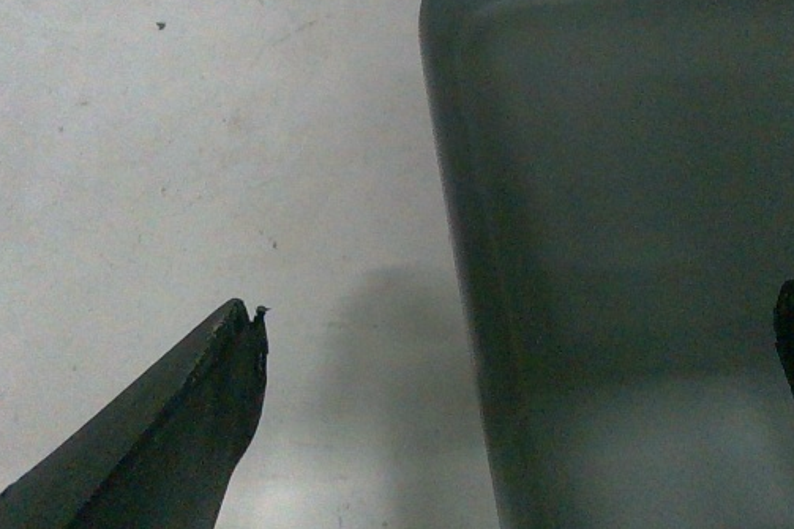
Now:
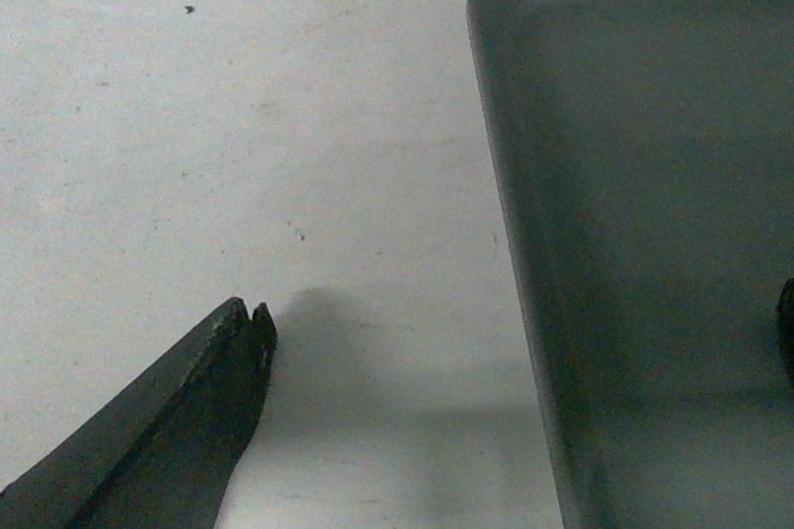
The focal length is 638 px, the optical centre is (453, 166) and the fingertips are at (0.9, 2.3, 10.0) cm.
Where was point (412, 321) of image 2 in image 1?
[377, 319]
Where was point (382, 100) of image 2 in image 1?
[347, 110]
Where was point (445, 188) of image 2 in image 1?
[406, 195]
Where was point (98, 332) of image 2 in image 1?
[93, 340]
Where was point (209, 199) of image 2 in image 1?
[188, 212]
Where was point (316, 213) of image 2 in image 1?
[287, 222]
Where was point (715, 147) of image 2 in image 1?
[666, 148]
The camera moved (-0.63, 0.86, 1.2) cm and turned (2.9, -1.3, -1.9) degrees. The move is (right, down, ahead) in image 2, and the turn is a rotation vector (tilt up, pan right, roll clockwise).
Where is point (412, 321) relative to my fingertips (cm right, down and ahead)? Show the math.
Same point in image 1: (377, 319)
Lens distortion: small
Without the rotation = (377, 319) rotated by (-2.9, 1.3, 1.9) degrees = (385, 351)
Parallax in y = 351 - 321 = 30 px
Pixels from centre = 351 - 166 = 185 px
Depth = (focal length * move down - pixels from centre * move ahead) / parallax = (638 * 0.86 - 185 * 1.2) / 30 = (548.68 - 222) / 30 = 326.68 / 30 = 10.9 cm
Right of the camera = (x - centre x) * depth / focal length = (412 - 453) * 10.9 / 638 = -0.7 cm
Down from the camera = (y - centre y) * depth / focal length = (321 - 166) * 10.9 / 638 = 2.6 cm
From the fingertips = (right, down, depth) - fingertips = (-0.7, 2.6, 10.9) - (0.9, 2.3, 10.0) = (-1.6, 0.3, 0.9) cm
Is that point where the fingertips would close? maybe
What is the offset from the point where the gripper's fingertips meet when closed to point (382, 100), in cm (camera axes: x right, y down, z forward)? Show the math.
Same point in image 1: (347, 110)
Lens distortion: small
Without the rotation = (347, 110) rotated by (-2.9, 1.3, 1.9) degrees = (364, 139)
Parallax in y = 139 - 100 = 39 px
Pixels from centre = 139 - 166 = -27 px
Depth = (focal length * move down - pixels from centre * move ahead) / parallax = (638 * 0.86 - (-27) * 1.2) / 39 = (548.68 - (-32.4)) / 39 = 581.08 / 39 = 14.9 cm
Right of the camera = (x - centre x) * depth / focal length = (382 - 453) * 14.9 / 638 = -1.7 cm
Down from the camera = (y - centre y) * depth / focal length = (100 - 166) * 14.9 / 638 = -1.5 cm
From the fingertips = (right, down, depth) - fingertips = (-1.7, -1.5, 14.9) - (0.9, 2.3, 10.0) = (-2.6, -3.8, 4.9) cm
Is that point where the fingertips would close? no
